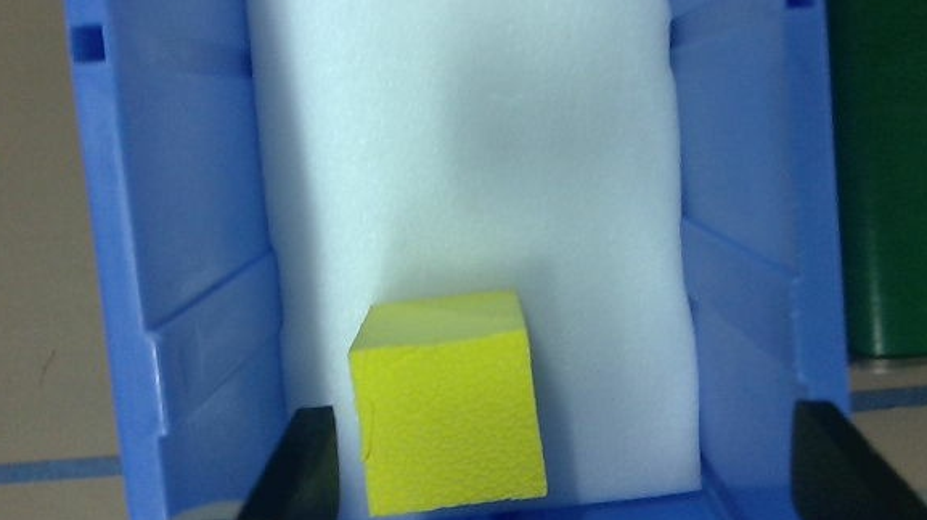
Suppose the blue bin at (167, 251) and a cup placed at the exact middle of the image trade positions. Which way does the blue bin at (167, 251) travel, left or right? Return JSON.
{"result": "right"}
If one arm comes in from the left edge of the photo and another from the right, which arm is nearer to the blue bin at (167, 251), left or right? Return JSON.
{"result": "left"}
